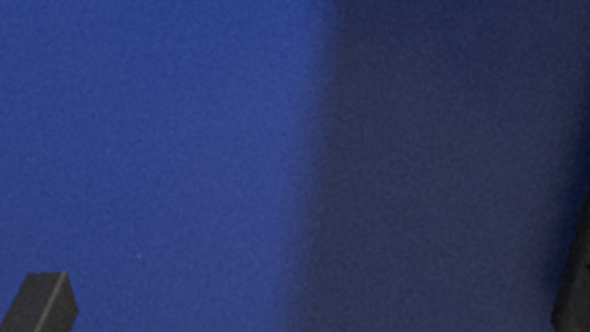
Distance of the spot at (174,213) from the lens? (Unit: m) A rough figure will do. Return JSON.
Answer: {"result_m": 0.16}
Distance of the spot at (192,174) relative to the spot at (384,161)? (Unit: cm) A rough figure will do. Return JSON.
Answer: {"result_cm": 5}
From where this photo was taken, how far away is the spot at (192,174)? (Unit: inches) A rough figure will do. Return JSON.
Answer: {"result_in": 6}
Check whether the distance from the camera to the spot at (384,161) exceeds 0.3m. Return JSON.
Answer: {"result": false}
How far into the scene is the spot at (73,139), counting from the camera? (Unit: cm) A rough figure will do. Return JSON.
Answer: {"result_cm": 15}
